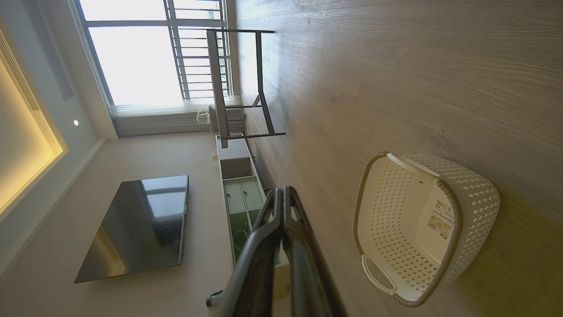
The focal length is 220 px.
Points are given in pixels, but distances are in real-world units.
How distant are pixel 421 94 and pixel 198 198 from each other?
6.894 ft

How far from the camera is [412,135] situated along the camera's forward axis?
1.845ft

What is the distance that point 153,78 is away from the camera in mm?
3380

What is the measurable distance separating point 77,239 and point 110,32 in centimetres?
282.2

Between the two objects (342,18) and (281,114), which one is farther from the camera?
(281,114)

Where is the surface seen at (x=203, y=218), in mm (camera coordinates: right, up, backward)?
(-695, -555, -1972)

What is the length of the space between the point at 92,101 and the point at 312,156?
3370 millimetres

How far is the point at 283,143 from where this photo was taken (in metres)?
1.666

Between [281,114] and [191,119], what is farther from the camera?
[191,119]

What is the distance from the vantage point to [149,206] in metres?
1.964

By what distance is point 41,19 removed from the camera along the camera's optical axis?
2.332 metres

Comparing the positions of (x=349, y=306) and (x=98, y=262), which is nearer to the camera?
(x=349, y=306)

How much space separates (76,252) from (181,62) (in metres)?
2.831

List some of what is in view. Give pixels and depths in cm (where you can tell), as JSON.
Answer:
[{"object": "dark-framed table", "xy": [217, 83]}, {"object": "television", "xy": [140, 224], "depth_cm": 179.5}]

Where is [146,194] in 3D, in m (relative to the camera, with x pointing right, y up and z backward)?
(-1.289, -0.358, -2.090)

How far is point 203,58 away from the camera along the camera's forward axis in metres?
3.464

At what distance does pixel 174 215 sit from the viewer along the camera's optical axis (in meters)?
1.892

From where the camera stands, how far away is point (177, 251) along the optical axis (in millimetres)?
1609
